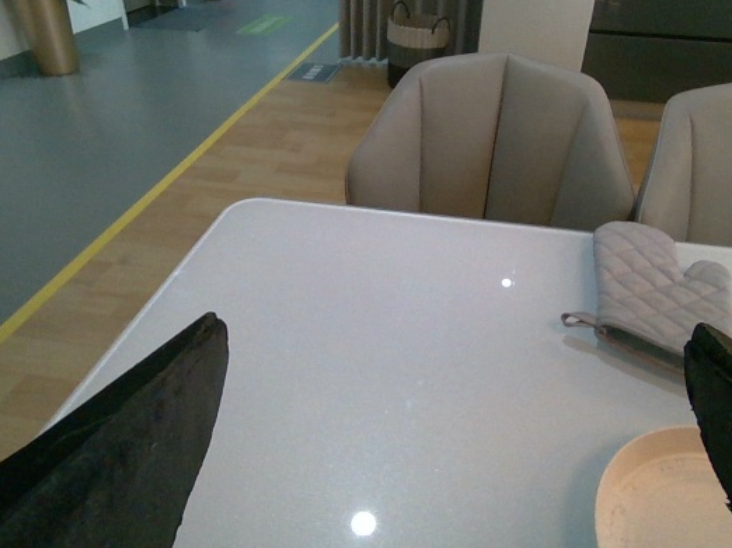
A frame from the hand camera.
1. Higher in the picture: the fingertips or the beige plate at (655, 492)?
the fingertips
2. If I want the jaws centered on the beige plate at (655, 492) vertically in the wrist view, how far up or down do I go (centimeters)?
down by 35
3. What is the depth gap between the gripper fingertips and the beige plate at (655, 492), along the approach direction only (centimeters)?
20
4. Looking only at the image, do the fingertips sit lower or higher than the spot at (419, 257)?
lower
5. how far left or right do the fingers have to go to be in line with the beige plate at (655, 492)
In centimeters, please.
right by 20
